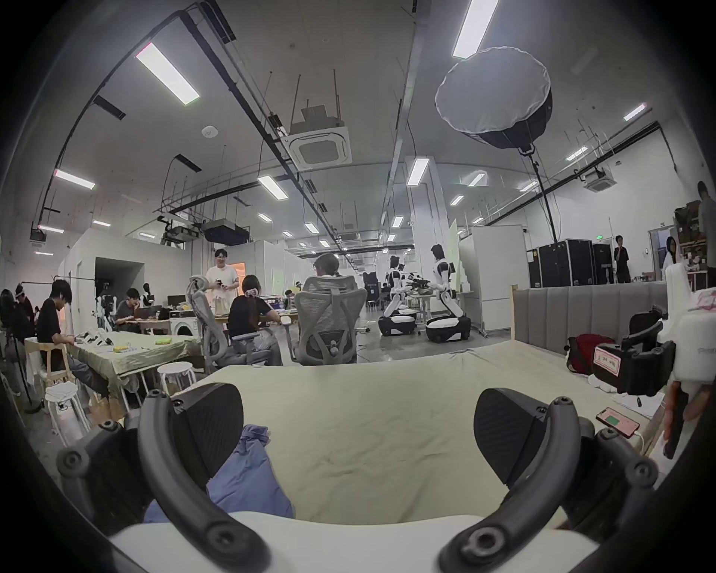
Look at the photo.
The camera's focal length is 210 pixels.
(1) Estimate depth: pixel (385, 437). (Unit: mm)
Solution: 514
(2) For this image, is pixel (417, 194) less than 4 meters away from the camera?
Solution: No
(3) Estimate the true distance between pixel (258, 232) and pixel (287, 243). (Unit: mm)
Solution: 1298
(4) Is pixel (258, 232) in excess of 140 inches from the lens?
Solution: Yes
